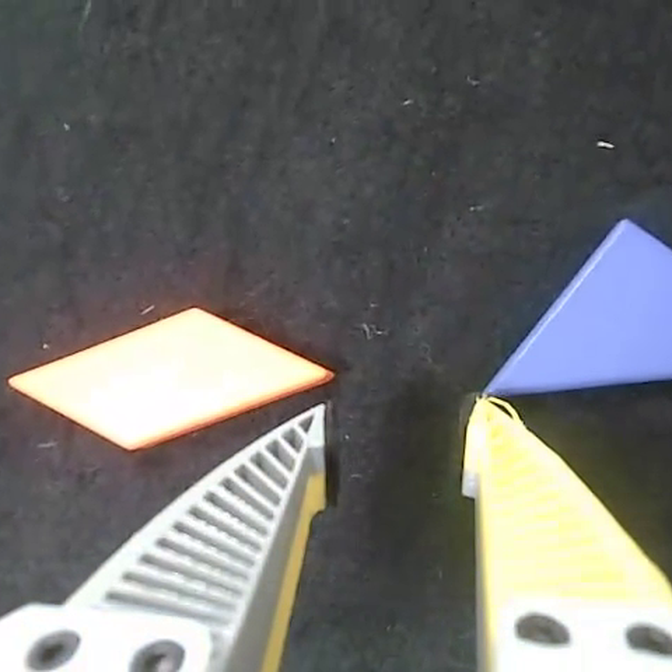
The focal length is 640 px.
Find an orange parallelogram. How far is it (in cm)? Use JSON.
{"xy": [171, 375], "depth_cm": 15.6}
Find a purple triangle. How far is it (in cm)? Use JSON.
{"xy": [646, 315], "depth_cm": 13.2}
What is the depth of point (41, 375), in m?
0.163
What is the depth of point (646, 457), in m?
0.138
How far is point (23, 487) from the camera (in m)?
0.164
